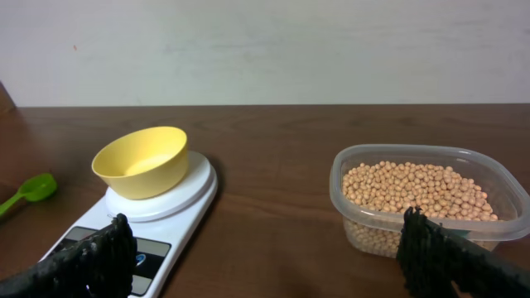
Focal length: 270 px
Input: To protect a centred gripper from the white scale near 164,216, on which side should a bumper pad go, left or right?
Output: Left
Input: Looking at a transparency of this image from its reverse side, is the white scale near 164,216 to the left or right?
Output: Right
